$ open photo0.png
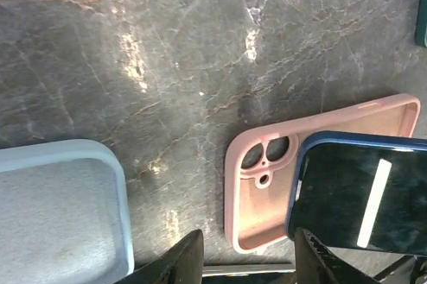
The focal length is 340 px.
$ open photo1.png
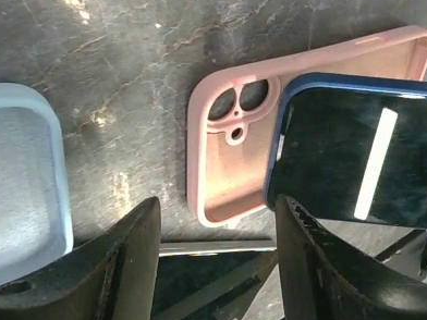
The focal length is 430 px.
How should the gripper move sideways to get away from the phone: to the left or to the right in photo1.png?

left

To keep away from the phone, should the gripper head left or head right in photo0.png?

left

